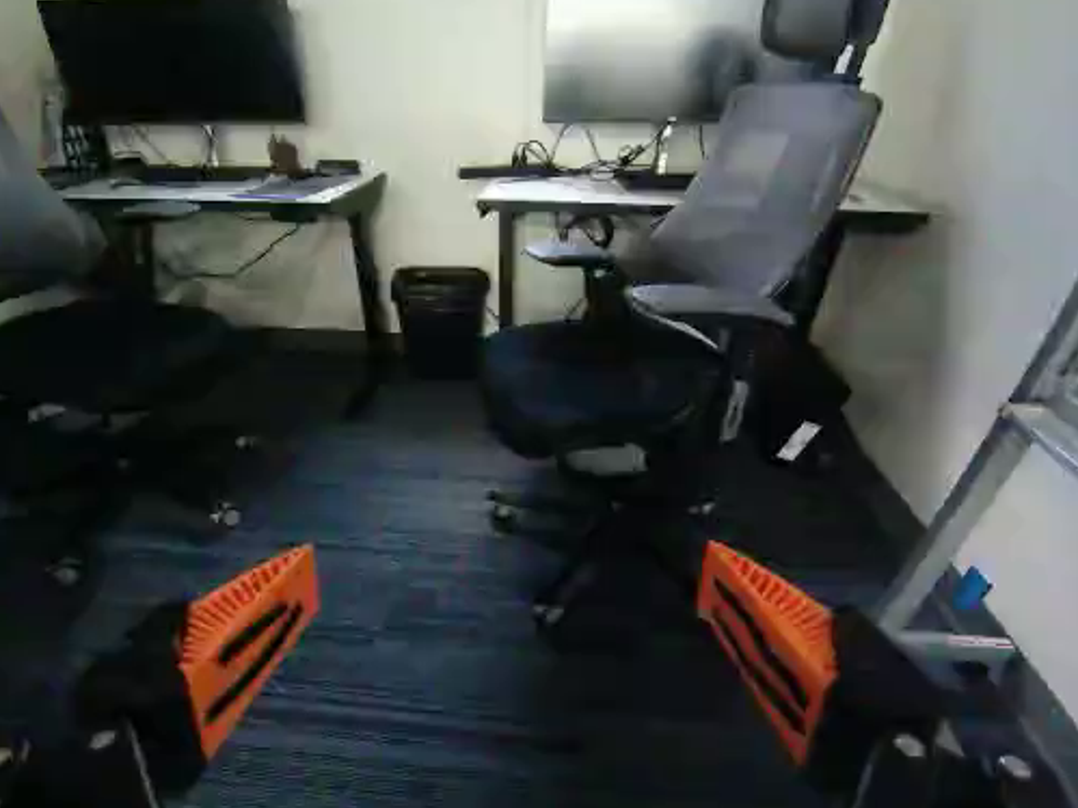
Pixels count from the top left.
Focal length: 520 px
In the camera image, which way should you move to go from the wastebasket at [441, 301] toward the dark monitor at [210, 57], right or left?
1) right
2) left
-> 2
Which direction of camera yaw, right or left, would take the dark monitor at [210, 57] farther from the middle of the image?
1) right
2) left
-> 1
